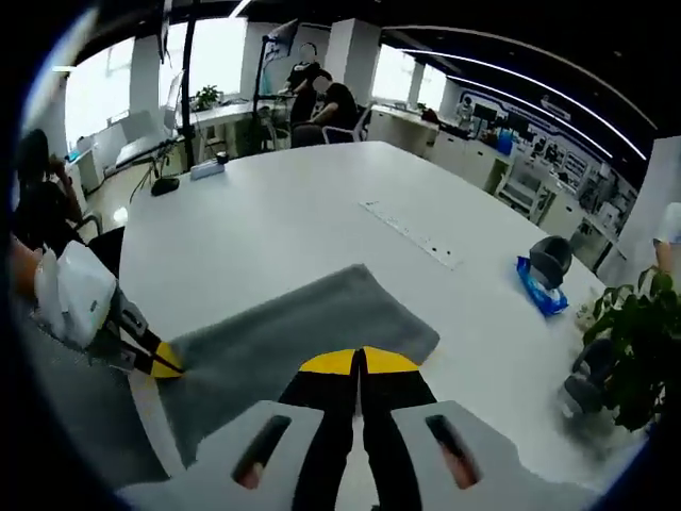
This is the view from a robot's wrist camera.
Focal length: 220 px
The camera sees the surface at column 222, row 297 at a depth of 28.4 cm.
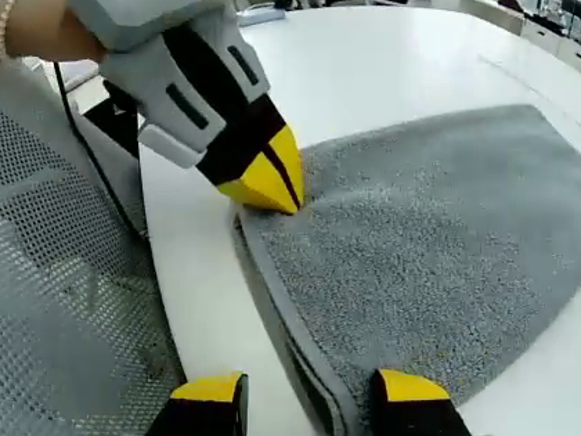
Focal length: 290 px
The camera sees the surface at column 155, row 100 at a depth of 10.9 cm.
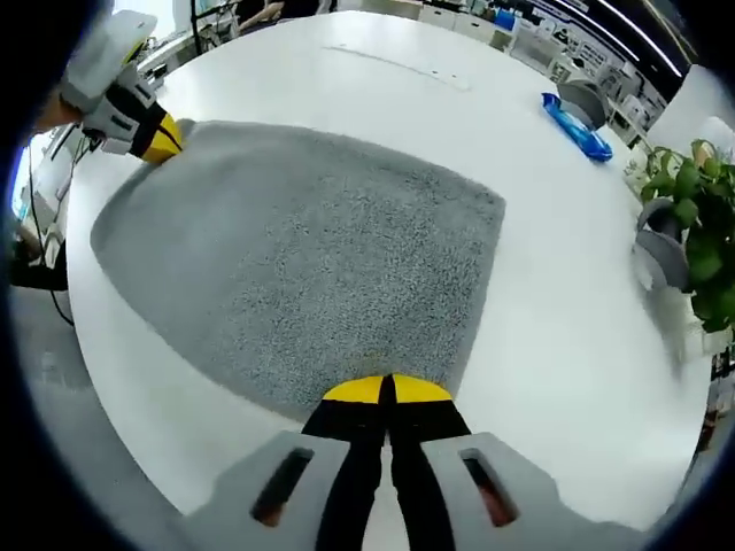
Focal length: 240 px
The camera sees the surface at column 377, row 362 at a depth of 12.0 cm.
